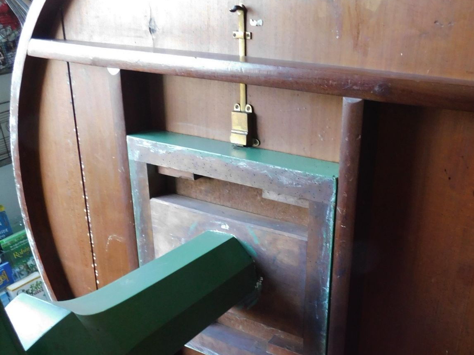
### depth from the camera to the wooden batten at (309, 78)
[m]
The wooden batten at (309, 78) sits about 1.19 m away.

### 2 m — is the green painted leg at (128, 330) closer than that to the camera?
yep

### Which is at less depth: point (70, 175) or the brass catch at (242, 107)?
Pretty sure it's the brass catch at (242, 107).

